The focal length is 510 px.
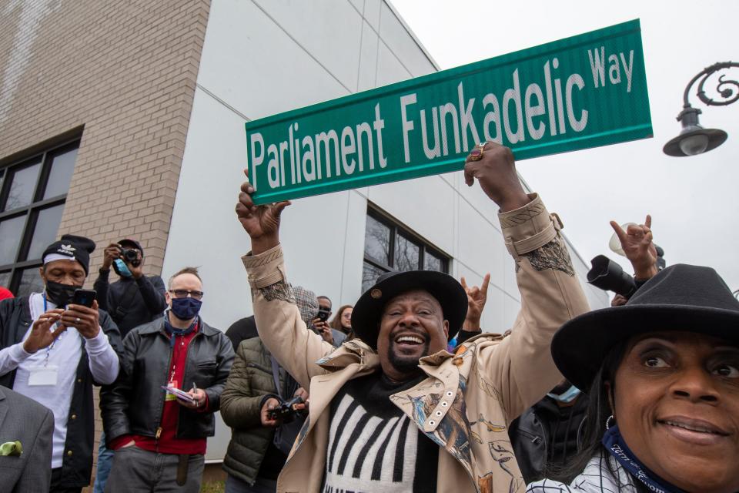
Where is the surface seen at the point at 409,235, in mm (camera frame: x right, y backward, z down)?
(711, -9078, -200)

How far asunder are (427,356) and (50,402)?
2.19m

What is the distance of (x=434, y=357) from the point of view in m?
1.90

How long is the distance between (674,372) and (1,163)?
8.93 metres

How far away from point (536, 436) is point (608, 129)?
207cm

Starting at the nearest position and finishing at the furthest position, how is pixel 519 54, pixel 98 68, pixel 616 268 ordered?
pixel 519 54 → pixel 616 268 → pixel 98 68

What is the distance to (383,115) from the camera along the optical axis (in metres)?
1.88

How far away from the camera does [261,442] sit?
3.09 metres

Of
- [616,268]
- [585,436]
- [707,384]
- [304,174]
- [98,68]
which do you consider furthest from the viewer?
[98,68]

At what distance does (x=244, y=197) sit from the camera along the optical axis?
7.13 feet

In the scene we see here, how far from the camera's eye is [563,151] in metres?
1.54

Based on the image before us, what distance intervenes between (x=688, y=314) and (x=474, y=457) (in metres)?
0.84

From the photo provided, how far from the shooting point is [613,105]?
1497 mm

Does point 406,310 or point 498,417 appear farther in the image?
point 406,310

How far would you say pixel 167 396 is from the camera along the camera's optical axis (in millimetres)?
3197

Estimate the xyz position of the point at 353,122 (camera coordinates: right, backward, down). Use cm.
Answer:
(-6, -194, -47)

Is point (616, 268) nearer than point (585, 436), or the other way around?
point (585, 436)

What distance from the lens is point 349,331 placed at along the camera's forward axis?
17.6 ft

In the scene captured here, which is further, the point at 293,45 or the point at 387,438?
the point at 293,45

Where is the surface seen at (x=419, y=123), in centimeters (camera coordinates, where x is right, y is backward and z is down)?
(18, -181, -44)

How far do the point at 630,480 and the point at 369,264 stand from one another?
6.94 m

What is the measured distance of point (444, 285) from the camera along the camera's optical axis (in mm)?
2215

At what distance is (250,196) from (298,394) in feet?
4.57
